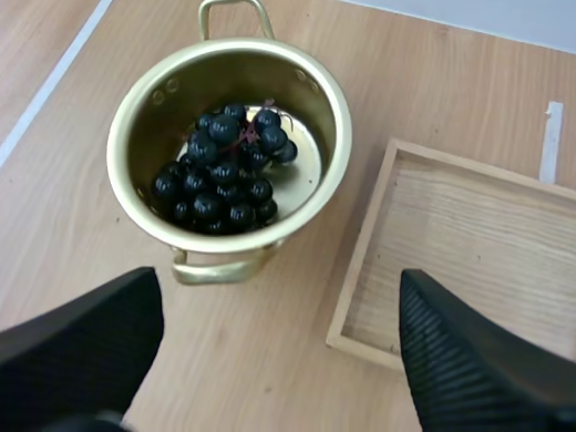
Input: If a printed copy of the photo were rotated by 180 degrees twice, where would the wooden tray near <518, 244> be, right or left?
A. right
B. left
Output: A
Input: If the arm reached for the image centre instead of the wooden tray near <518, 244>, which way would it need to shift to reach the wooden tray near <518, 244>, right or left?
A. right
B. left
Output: A
